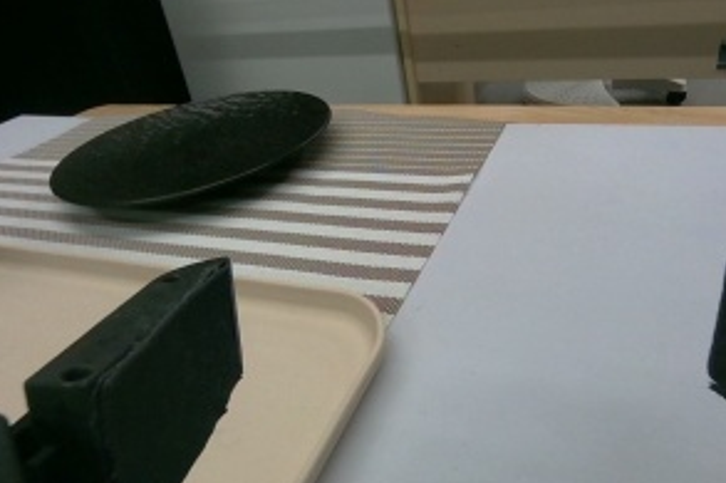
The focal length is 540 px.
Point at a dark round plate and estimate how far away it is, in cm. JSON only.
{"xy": [196, 147], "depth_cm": 43.7}
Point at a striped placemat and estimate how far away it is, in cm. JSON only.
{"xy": [338, 224], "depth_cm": 32.0}
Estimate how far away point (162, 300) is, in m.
0.080
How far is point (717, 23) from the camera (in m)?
1.224
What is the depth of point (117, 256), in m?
0.320
